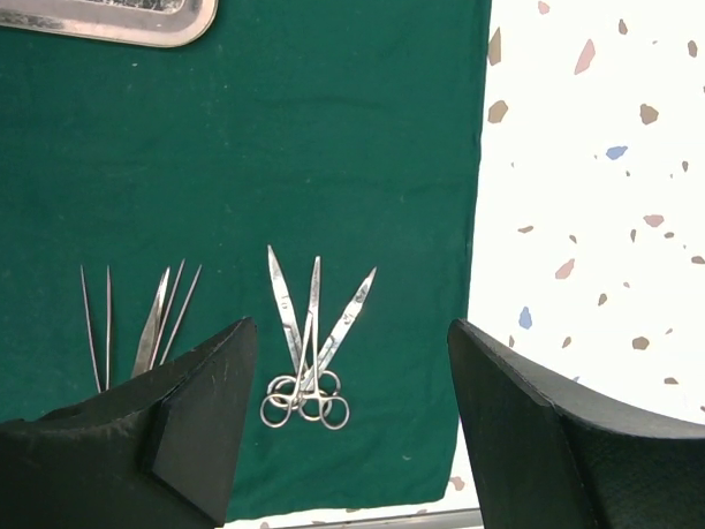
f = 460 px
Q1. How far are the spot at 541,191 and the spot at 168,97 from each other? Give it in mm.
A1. approx 287 millimeters

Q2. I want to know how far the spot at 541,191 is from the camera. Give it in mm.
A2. Estimated at 364 millimeters.

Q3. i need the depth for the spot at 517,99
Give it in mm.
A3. 345 millimeters or so.

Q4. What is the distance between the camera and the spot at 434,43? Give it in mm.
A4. Roughly 326 millimeters from the viewpoint.

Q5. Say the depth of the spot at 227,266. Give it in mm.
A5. 335 millimeters or so.

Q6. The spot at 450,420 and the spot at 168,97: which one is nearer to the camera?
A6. That's the spot at 168,97.

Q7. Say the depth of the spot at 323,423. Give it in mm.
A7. Close to 374 millimeters.

